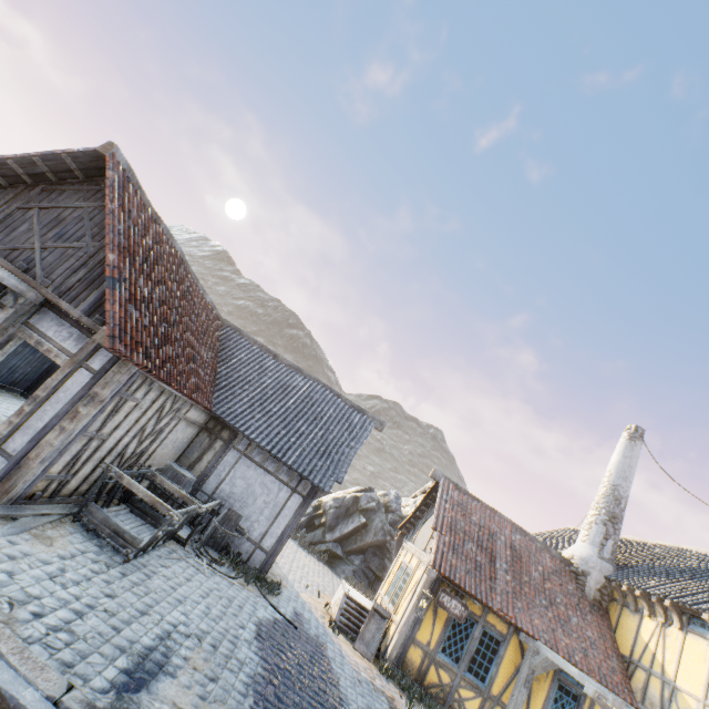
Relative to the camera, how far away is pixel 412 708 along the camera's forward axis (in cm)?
872

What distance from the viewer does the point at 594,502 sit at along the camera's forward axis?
14117mm

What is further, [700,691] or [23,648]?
[700,691]

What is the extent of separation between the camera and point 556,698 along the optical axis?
32.8 ft

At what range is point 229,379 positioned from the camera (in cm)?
1204

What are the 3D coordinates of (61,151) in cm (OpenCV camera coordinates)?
(-562, -390, 680)

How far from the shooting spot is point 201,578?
25.8ft

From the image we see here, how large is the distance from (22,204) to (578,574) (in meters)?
19.1

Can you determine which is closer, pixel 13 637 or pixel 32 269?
pixel 13 637

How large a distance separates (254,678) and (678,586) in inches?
492

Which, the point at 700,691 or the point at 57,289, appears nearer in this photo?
the point at 57,289

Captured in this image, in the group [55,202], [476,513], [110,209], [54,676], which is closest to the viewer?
[54,676]

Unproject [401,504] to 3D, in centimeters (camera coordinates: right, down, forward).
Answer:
(280, 894, 2111)

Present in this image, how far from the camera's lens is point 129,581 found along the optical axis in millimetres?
6098

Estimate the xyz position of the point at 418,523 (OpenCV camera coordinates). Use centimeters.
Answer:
(260, 690, 1448)

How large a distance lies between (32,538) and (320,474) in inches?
252

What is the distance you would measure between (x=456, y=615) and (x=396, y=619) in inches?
78.2

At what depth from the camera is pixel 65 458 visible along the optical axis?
6359 mm

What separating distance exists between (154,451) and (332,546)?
1255cm

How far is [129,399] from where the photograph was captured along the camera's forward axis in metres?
6.96

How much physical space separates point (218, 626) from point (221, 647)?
1.95 feet

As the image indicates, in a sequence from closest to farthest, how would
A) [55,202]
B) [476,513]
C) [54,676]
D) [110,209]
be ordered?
[54,676], [110,209], [55,202], [476,513]

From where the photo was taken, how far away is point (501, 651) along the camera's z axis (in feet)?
33.6
